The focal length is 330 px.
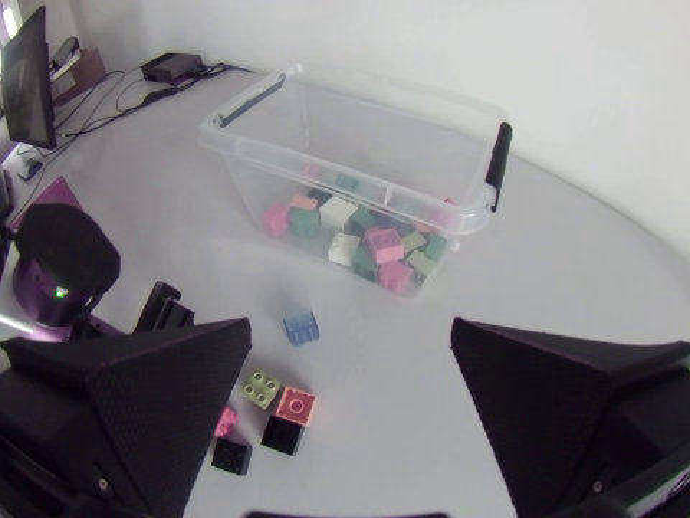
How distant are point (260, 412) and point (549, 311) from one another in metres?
0.357

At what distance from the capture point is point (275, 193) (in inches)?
12.77

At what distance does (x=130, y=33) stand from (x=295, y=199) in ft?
4.889

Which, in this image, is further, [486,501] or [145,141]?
[145,141]

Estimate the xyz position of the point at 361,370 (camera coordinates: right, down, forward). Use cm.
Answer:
(1.7, 11.6, 32.5)

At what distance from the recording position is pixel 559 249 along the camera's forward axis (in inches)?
15.90

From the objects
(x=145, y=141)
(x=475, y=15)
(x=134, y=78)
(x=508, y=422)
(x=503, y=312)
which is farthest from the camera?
(x=134, y=78)

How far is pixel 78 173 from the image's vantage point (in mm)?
561

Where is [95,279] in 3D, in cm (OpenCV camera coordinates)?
(-14.9, 1.5, 15.4)

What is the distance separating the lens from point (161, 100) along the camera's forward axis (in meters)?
0.723

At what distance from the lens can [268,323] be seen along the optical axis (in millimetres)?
359

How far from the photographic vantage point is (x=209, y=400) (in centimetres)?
7.6

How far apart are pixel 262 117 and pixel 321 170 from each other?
0.595ft

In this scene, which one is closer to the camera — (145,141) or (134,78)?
(145,141)

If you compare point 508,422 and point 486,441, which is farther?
point 486,441

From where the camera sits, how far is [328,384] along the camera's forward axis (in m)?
0.318

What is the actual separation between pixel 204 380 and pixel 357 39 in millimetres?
676

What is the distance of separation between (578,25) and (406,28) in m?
0.311

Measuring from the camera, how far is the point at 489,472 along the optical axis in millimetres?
252

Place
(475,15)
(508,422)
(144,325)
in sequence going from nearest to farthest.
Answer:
(508,422) < (144,325) < (475,15)

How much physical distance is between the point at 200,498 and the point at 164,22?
132.8cm

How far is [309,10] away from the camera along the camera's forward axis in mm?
551

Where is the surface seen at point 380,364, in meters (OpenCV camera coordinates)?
(0.036, 0.111, 0.328)
